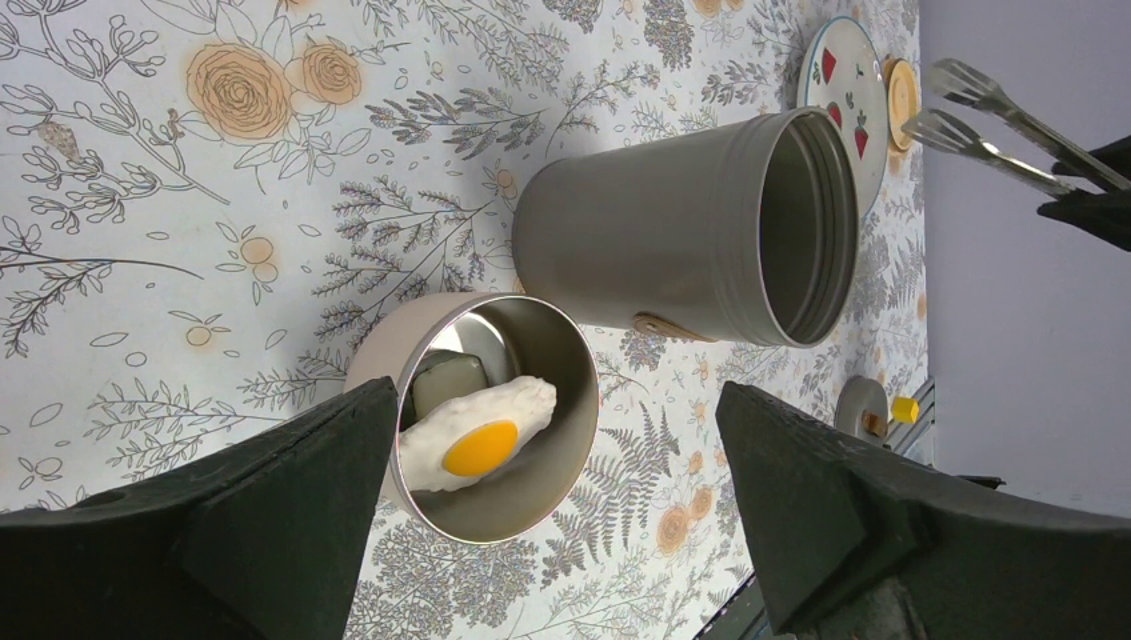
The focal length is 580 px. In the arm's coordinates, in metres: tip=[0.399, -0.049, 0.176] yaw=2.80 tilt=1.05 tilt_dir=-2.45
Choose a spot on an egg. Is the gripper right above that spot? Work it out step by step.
Egg: at (476, 430)
Going straight down, the gripper lands at: (333, 357)
Gap right in the picture ≈ 0.048 m
Gap up in the picture ≈ -0.033 m
Picture right, in the arm's axes = (cos(yaw), sin(yaw)) = (cos(2.80), sin(2.80)) = (-0.942, 0.335)
Picture up, in the arm's axes = (-sin(yaw), cos(yaw)) = (-0.335, -0.942)
Move = gap right × picture right + gap up × picture up = 0.048 × (-0.942, 0.335) + (-0.033) × (-0.335, -0.942) = (-0.034, 0.047) m
Target = tip + move = (0.399, -0.049) + (-0.034, 0.047) = (0.365, -0.002) m
Distance to move = √((-0.034)² + 0.047²) = 0.058 m
Lined up (within 0.02 m)? 0.058 ≥ 0.02, so no
